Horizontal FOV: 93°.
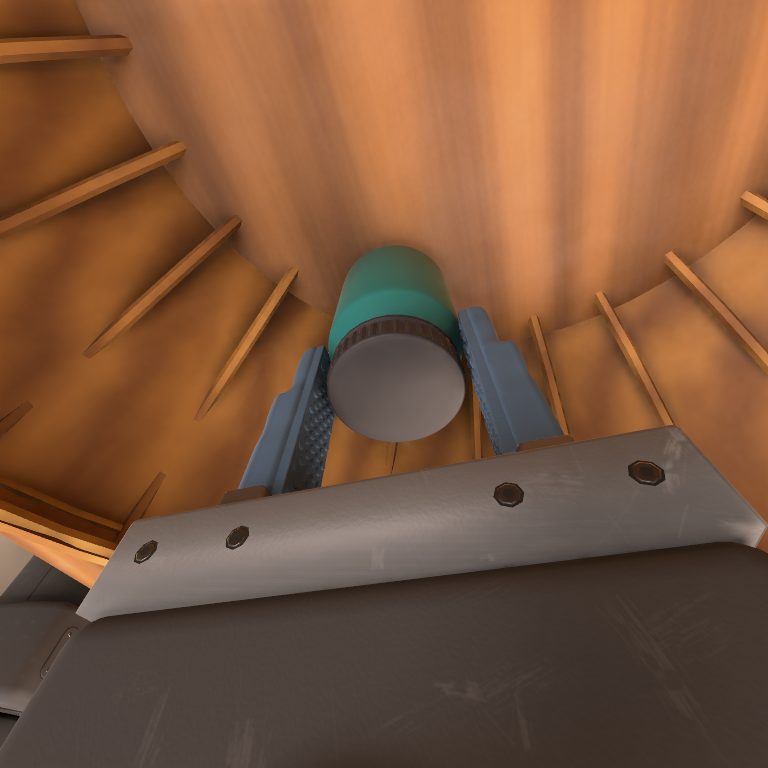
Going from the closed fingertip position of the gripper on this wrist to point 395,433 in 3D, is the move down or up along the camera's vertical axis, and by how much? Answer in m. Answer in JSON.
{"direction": "down", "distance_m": 0.034}

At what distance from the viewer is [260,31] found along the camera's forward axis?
14.0 cm

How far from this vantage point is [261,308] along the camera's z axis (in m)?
0.20

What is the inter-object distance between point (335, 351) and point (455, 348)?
43mm

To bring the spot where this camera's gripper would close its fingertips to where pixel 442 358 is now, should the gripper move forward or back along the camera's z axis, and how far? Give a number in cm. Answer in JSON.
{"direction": "back", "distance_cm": 3.4}

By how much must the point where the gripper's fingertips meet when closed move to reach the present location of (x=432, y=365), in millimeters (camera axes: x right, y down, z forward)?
(11, 9, -32)

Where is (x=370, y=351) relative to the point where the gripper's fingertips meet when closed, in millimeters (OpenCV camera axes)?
(-9, 4, -35)

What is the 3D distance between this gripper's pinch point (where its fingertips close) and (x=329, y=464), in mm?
78

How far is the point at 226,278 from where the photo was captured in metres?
0.19

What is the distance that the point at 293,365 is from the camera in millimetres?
198

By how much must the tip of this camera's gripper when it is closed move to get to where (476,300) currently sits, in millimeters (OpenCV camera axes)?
(47, -31, 49)

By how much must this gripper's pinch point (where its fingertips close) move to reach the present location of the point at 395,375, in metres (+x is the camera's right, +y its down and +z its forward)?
(-0.001, 0.012, -0.030)

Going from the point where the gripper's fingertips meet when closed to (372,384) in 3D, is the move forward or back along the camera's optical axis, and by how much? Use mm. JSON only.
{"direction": "back", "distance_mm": 27}

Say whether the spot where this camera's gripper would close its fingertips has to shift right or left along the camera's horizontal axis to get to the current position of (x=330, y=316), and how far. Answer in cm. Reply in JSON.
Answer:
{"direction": "left", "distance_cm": 3.6}

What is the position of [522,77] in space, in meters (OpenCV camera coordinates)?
(0.055, -0.122, 0.146)

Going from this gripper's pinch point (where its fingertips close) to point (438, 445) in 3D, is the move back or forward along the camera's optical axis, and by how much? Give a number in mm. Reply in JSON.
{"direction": "forward", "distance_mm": 52}

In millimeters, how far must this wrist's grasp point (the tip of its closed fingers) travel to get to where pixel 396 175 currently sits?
82

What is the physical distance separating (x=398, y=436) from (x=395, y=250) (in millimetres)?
88

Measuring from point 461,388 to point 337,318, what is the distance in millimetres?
55

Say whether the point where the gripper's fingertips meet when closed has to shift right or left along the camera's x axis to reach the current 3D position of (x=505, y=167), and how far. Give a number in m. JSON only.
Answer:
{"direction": "right", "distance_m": 0.050}
